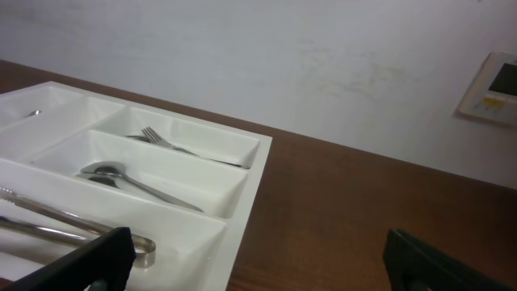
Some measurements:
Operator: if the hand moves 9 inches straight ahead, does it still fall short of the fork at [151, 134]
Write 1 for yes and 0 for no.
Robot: 1
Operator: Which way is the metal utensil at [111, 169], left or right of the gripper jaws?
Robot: Measured against the claw, the metal utensil at [111, 169] lies left.
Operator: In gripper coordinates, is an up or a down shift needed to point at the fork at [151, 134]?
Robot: For pointing at the fork at [151, 134], the required vertical shift in the tool frame is down.
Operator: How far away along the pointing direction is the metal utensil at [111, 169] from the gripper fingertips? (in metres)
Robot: Only counting the approach direction, the metal utensil at [111, 169] is forward of the fingertip plane by 0.246 metres.
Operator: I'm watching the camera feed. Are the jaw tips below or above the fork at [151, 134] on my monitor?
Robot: The jaw tips appear below the fork at [151, 134] in the image.
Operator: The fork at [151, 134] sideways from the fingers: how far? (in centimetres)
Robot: The arm's lateral step to align the jaws with the fork at [151, 134] is 19.2 centimetres left.
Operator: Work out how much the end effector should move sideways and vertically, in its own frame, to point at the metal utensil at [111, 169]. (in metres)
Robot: To line the gripper up with the metal utensil at [111, 169] in its own frame, it should move 0.204 metres left and 0.113 metres down.
